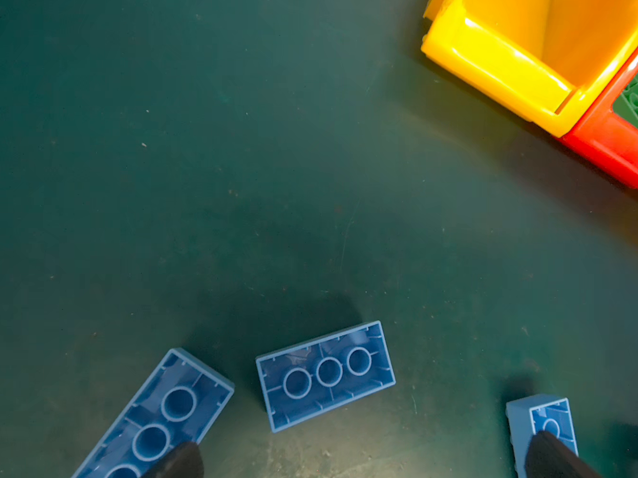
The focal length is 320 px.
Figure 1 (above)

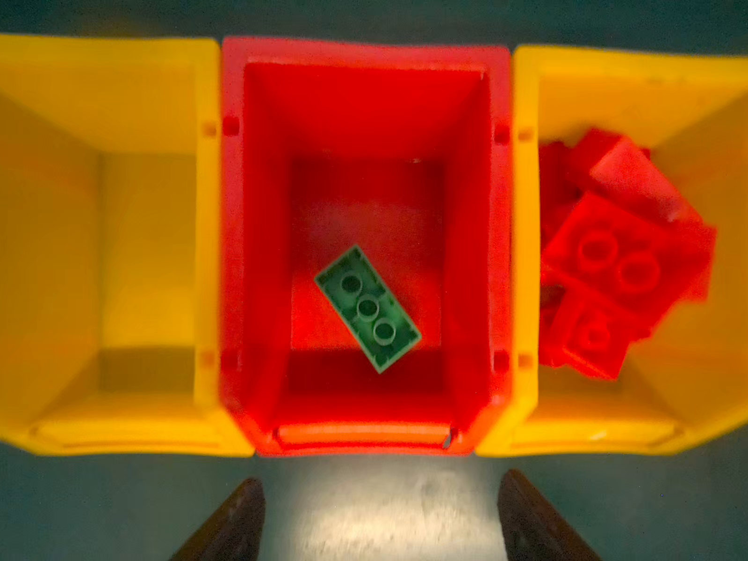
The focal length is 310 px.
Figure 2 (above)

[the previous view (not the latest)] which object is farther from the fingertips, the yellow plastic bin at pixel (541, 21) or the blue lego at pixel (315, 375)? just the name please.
yellow plastic bin
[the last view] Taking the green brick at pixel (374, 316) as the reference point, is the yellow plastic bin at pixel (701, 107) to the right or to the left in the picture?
right
